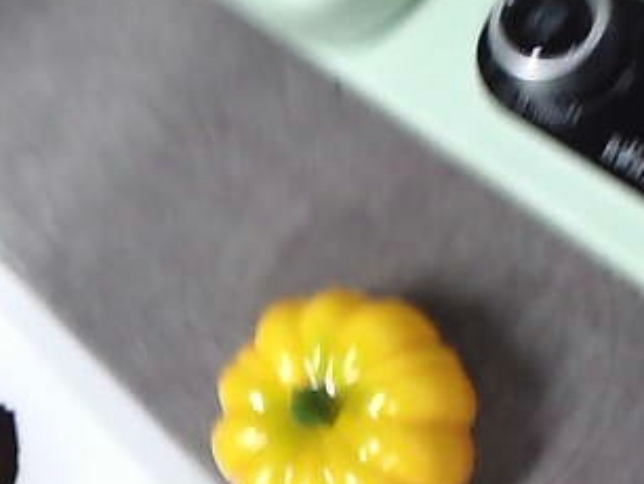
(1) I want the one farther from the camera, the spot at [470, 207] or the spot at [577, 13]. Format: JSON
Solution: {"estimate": "spot at [470, 207]"}
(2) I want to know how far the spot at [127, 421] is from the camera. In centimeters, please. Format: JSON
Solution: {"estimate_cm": 37.1}
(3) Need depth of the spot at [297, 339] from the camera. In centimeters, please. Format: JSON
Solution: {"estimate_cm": 29.4}
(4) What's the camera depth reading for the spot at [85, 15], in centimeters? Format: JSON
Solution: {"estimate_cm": 43.1}
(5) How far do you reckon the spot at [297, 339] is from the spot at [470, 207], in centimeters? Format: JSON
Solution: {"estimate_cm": 8.2}
